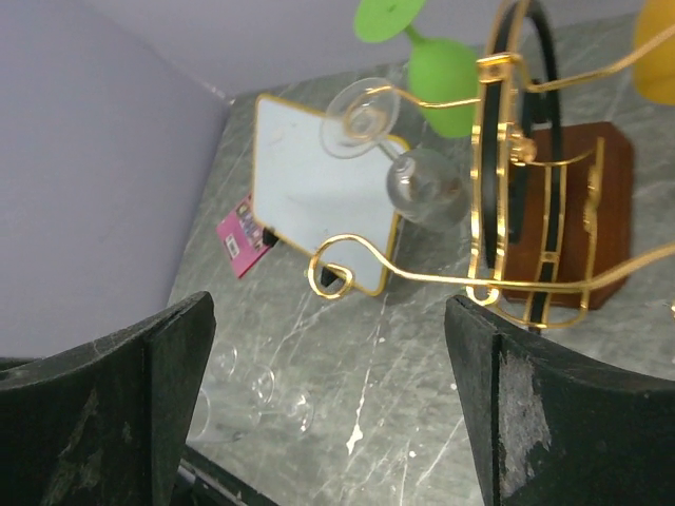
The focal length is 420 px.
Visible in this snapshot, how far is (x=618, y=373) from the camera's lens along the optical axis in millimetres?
77

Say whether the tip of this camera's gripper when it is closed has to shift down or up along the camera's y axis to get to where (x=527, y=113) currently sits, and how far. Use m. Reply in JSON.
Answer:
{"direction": "up", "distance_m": 0.121}

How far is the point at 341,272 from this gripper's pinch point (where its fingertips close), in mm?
437

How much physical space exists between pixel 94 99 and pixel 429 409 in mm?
766

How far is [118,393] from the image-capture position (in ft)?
0.27

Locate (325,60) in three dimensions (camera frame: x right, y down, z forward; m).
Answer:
(-0.036, -0.340, 0.741)

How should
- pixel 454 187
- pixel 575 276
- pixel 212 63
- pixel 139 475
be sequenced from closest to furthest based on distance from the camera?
pixel 139 475, pixel 454 187, pixel 575 276, pixel 212 63

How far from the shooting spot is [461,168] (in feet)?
1.84

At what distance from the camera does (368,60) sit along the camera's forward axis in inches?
27.97

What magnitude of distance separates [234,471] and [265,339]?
202 mm

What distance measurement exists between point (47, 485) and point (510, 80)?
0.26m

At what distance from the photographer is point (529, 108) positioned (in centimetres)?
31.7

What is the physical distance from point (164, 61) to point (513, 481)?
3.143ft

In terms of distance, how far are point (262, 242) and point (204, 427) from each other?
326 mm

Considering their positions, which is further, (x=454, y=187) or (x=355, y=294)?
(x=355, y=294)

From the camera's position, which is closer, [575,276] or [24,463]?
[24,463]

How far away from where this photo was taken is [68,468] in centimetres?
6.8

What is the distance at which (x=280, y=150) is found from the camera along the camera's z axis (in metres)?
0.62

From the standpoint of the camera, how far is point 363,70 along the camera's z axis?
0.73 meters

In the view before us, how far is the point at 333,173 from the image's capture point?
1.817 ft

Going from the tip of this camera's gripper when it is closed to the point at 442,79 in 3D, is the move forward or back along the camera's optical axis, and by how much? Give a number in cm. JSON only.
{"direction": "forward", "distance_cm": 26.0}

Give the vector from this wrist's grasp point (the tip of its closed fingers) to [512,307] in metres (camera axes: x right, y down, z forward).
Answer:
(0.194, 0.049, 0.324)

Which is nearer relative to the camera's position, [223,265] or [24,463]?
[24,463]

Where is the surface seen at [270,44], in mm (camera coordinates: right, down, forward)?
(-133, -365, 733)

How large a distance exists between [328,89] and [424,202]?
0.46 meters

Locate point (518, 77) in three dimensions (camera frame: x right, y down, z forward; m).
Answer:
(0.104, -0.104, 0.247)

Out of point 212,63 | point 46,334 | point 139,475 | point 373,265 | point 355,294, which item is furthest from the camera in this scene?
point 212,63
